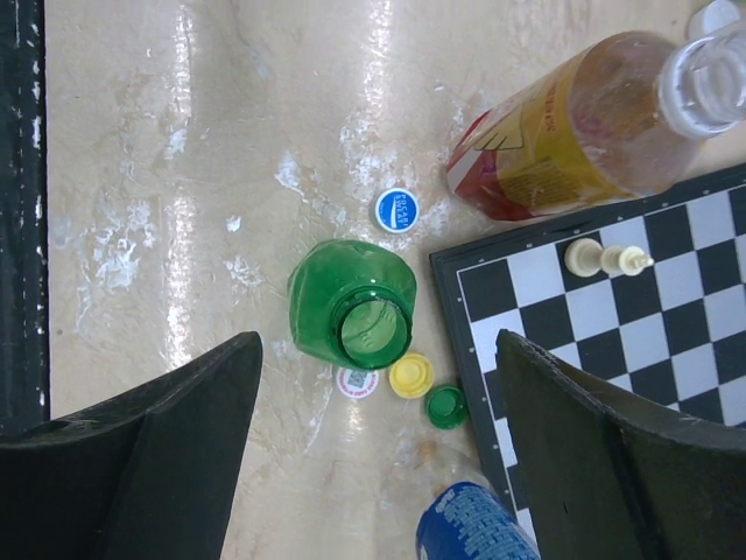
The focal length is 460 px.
<question>Which way would you flick the green cap at (447, 408), right or left from the camera's view, to shrink its gap to the white cap at (713, 18)?
(A) left
(B) right</question>
<answer>(B)</answer>
<question>Suppose a fan blew on the white cap at (713, 18) from the side that faces the centre of the picture. Which way would it get pushed, right or left?
(A) left
(B) right</question>
<answer>(B)</answer>
